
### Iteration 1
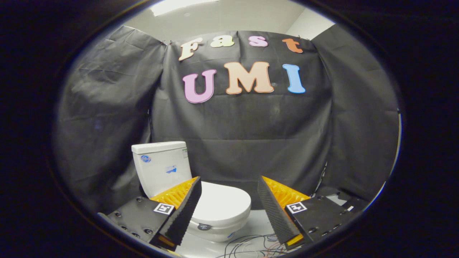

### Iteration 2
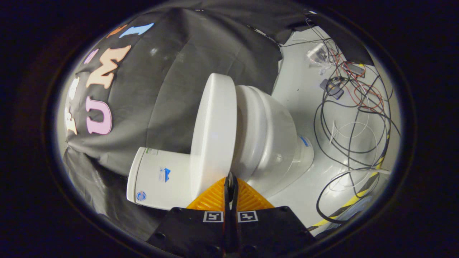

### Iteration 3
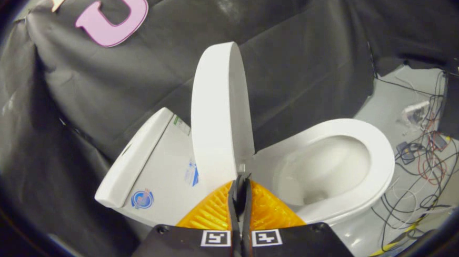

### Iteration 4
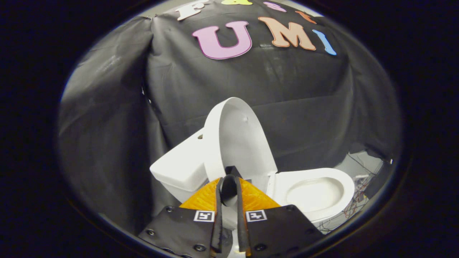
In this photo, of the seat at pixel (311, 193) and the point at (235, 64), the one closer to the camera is the seat at pixel (311, 193).
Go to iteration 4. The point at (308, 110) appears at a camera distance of 0.587 meters.
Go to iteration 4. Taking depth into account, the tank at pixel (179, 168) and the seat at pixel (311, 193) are 0.538 meters apart.
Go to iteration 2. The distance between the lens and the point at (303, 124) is 0.478 meters.
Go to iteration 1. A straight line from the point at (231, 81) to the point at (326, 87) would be 0.838 meters long.
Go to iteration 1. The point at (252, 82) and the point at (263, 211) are 1.128 meters apart.
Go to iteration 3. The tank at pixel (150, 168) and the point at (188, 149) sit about 0.141 meters from each other.
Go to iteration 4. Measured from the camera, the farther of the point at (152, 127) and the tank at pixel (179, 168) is the point at (152, 127).
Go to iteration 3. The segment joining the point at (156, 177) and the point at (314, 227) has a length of 0.314 meters.
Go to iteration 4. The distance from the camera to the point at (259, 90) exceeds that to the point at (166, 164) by 0.350 meters.
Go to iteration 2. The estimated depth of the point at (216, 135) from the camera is 0.131 meters.
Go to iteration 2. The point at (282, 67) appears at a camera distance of 0.659 meters.
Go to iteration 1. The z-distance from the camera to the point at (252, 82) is 0.755 meters.
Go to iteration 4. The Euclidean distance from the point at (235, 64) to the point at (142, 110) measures 0.533 meters.
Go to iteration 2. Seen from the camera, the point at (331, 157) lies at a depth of 0.317 meters.
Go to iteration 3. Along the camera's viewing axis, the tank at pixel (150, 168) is 0.312 meters out.
